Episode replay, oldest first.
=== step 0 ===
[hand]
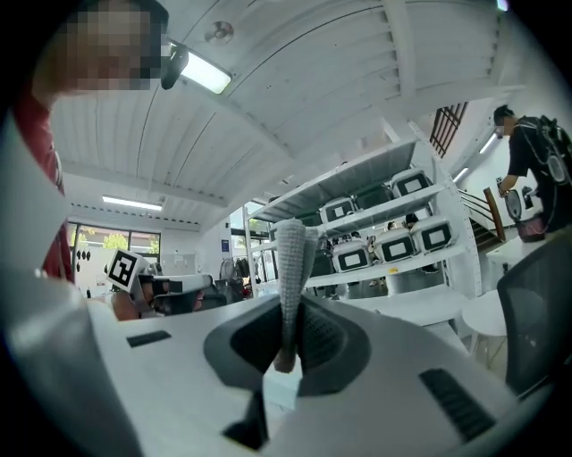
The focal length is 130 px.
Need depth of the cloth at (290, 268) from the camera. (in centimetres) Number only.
9
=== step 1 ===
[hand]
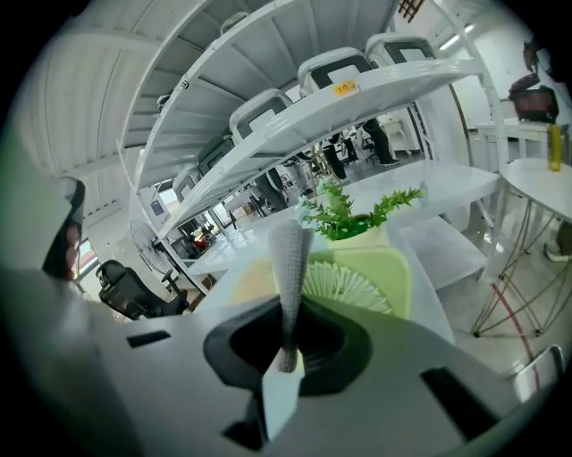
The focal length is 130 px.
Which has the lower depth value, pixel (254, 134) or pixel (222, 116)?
pixel (254, 134)
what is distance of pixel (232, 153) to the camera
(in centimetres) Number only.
38
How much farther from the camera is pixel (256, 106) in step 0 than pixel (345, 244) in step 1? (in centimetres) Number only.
102
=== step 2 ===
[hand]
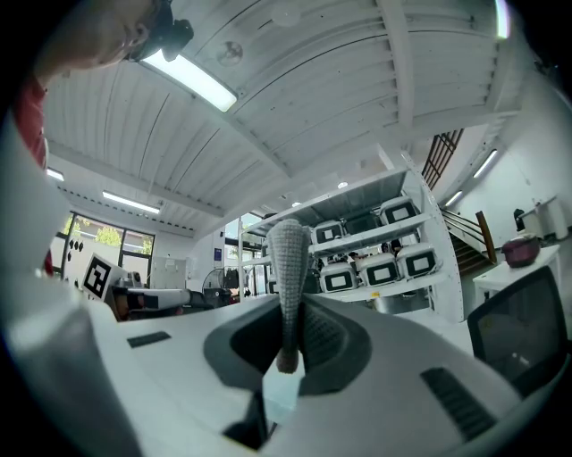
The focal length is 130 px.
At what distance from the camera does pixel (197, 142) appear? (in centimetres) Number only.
143
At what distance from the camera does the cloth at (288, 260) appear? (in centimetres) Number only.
9
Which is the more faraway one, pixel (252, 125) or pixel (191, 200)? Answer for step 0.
pixel (191, 200)
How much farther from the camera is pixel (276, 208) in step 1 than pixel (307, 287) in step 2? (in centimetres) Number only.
118
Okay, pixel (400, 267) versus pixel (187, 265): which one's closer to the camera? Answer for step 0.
pixel (400, 267)
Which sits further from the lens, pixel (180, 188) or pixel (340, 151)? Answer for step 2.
pixel (180, 188)
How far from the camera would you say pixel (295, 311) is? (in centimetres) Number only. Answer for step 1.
9
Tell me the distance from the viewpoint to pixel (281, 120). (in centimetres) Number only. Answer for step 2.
140
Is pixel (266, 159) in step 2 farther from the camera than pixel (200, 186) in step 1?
Yes.
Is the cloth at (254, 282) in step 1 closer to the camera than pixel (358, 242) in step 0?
Yes.
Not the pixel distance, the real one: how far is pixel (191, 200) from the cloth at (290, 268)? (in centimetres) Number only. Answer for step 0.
308
